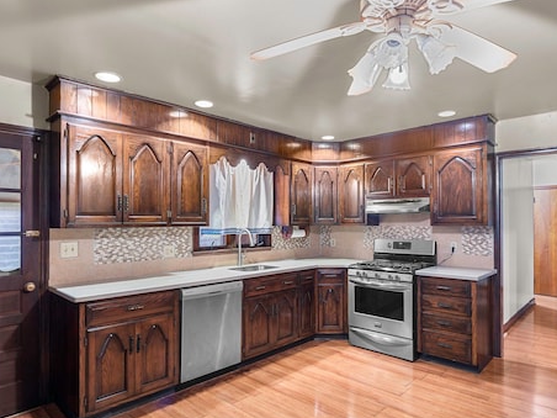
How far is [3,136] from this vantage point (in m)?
2.69

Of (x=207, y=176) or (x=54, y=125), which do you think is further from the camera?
(x=207, y=176)

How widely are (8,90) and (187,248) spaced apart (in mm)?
1829

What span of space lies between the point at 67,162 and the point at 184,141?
965 mm

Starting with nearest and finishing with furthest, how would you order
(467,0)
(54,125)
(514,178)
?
(467,0)
(54,125)
(514,178)

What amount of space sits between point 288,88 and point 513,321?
4.13 meters

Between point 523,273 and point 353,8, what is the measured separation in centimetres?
483

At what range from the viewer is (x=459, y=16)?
181cm

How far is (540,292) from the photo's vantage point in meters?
6.09

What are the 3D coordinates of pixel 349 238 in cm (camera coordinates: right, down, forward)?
(94, 39, 485)

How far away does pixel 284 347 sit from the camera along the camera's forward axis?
12.3 ft

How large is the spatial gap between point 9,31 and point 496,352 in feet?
15.0

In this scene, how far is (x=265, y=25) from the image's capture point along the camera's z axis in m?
1.94

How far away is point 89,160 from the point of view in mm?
2794

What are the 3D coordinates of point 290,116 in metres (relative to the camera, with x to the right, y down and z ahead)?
(0.12, -0.88, 3.57)

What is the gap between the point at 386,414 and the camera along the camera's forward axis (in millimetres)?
2511

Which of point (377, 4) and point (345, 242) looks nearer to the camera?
point (377, 4)

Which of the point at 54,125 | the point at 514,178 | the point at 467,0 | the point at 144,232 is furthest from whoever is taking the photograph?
the point at 514,178

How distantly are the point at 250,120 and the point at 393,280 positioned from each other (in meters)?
2.12

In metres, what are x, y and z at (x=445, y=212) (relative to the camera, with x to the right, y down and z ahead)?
(1.71, 0.04, 3.72)

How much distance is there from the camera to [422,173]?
154 inches

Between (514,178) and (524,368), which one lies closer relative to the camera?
(524,368)

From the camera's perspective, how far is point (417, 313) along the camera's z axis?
3.51m
